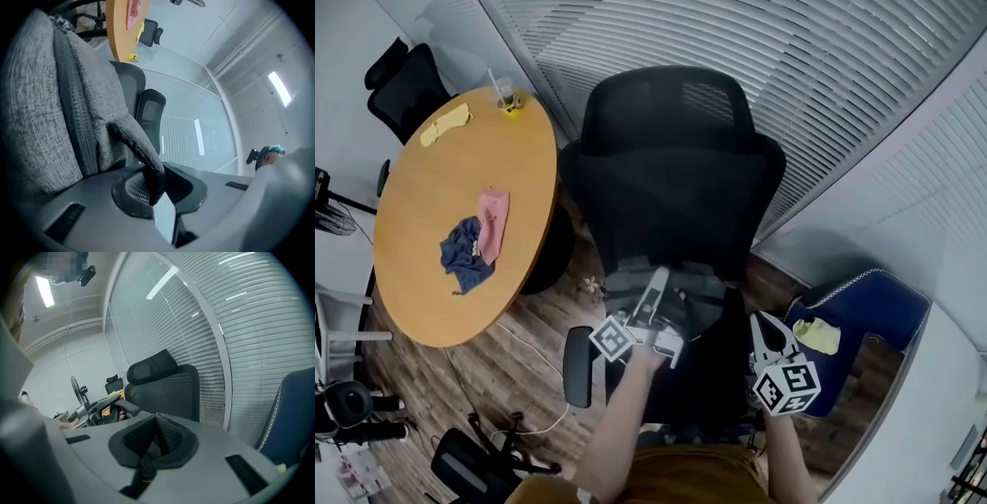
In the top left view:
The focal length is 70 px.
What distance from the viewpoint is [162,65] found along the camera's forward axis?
0.849m

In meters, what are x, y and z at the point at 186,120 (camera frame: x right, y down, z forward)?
(0.269, -0.048, 0.676)

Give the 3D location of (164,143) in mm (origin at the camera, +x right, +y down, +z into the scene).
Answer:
(50, 134, 537)

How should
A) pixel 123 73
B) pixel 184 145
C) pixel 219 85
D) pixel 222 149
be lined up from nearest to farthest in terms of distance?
pixel 123 73, pixel 184 145, pixel 222 149, pixel 219 85

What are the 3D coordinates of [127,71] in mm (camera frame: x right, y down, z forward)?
(-120, -216, 247)

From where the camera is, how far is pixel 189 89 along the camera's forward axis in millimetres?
851

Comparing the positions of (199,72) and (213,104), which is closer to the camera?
(213,104)

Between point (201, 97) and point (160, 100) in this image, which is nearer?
point (160, 100)

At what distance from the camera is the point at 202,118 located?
0.774 metres

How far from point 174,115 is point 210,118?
553mm

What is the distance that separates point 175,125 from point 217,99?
45.69 inches

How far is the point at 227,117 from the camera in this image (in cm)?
105.1

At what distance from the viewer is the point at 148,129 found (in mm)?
366

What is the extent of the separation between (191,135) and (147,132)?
456 millimetres

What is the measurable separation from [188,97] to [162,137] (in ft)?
1.895

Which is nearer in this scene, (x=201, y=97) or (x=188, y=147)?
(x=188, y=147)

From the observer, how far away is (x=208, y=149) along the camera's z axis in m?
0.667

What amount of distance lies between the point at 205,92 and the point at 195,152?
3.103 ft

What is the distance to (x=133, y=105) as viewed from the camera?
30.0 centimetres

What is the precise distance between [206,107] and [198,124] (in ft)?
1.166

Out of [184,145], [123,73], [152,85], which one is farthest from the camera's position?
[152,85]

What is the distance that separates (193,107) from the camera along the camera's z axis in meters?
0.766

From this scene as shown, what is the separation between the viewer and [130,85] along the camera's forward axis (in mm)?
275
